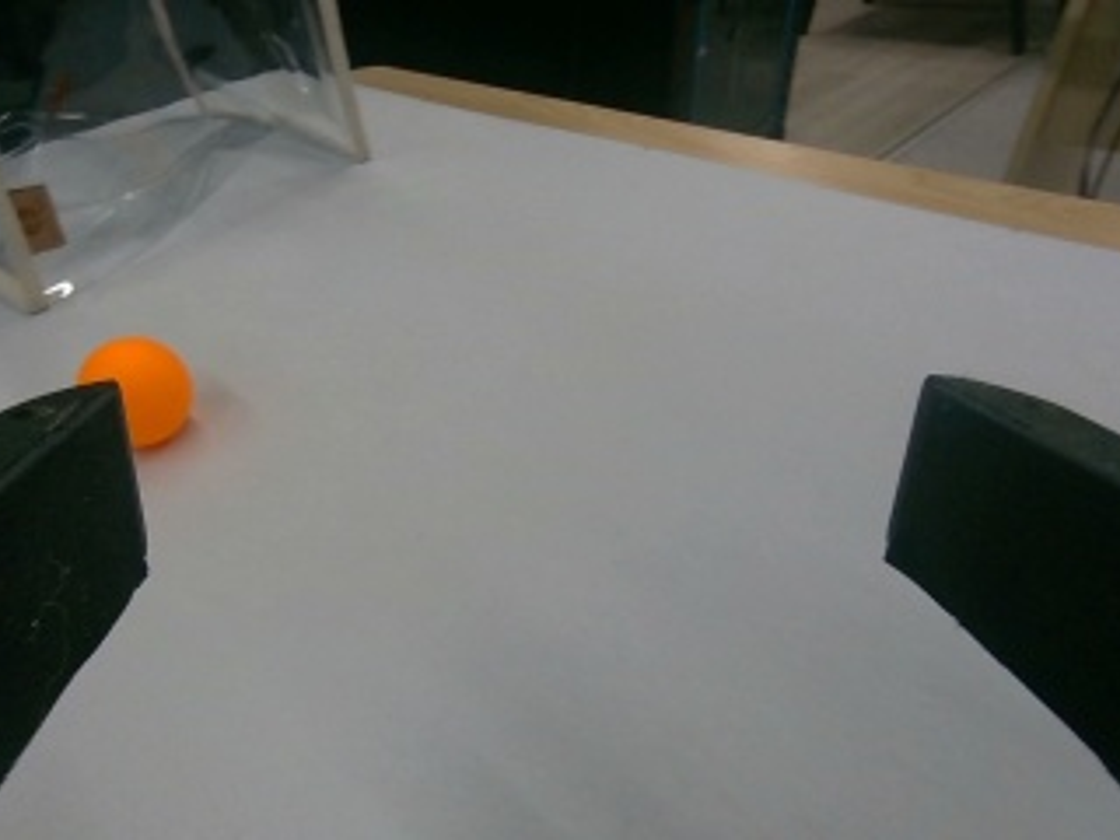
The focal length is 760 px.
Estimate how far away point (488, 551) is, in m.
0.231
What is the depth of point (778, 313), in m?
0.313
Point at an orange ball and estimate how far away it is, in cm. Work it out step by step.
Location: (134, 358)
Edge pixels: (106, 344), (180, 428)
Size in the image = sqrt((180 - 106)^2 + (428 - 344)^2) = 112 px
Physical size ≈ 3.9 cm
Distance = focal length * physical size / size in the image = 760 * 3.9 / 112 = 26.5 cm
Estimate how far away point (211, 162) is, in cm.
52.5
